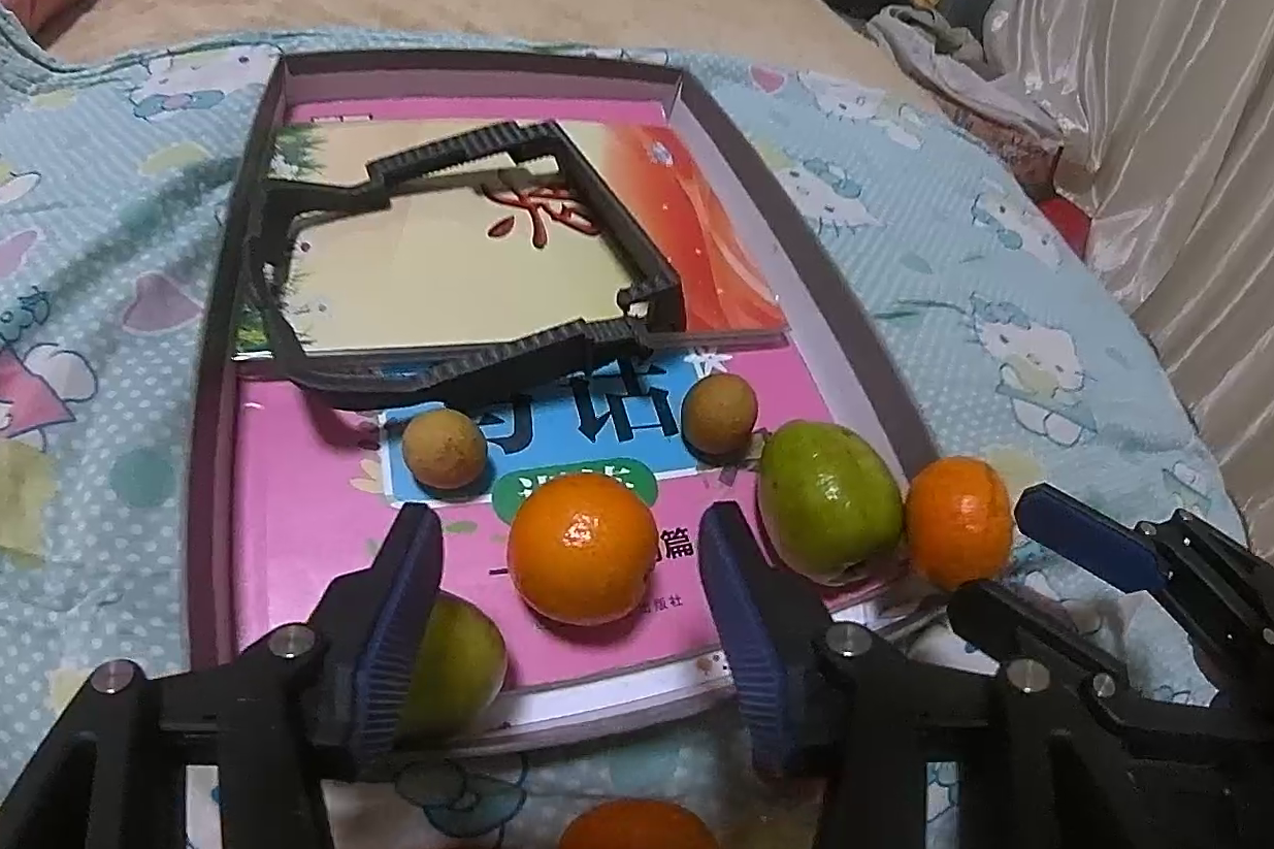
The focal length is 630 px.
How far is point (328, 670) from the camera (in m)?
0.07
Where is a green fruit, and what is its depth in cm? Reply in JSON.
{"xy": [830, 504], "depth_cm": 16.6}
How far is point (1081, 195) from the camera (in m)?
1.13
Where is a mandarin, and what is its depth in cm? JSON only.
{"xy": [584, 536], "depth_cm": 14.4}
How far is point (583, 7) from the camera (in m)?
0.46
